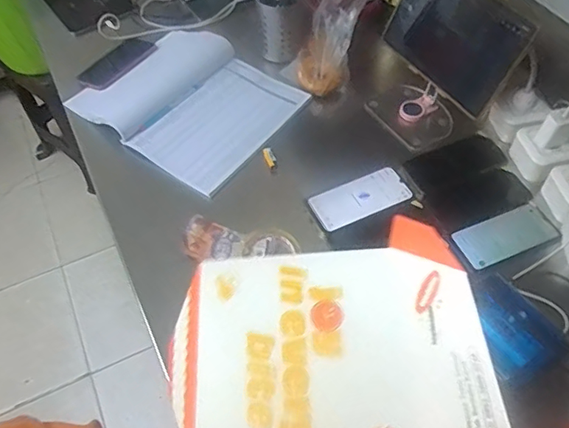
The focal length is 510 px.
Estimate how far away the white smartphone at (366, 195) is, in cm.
83.3
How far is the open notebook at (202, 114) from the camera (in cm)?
95.7
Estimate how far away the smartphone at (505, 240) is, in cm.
77.9
